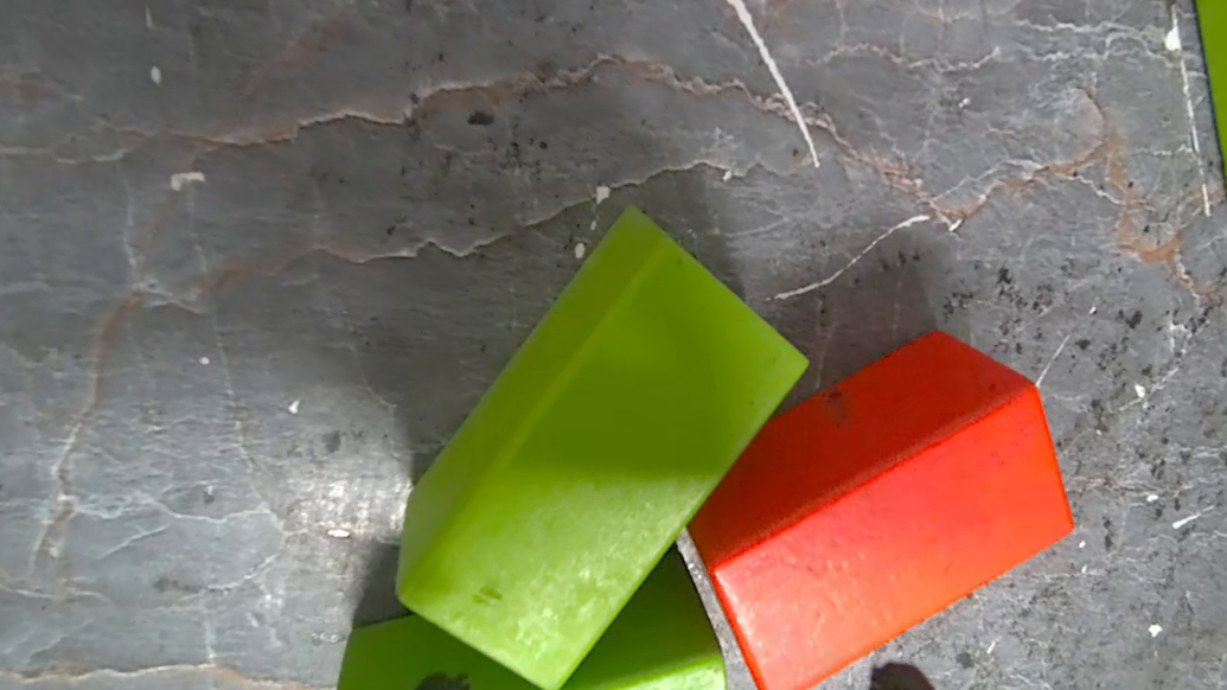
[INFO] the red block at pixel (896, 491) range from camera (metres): 0.13
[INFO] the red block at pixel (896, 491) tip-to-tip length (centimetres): 6
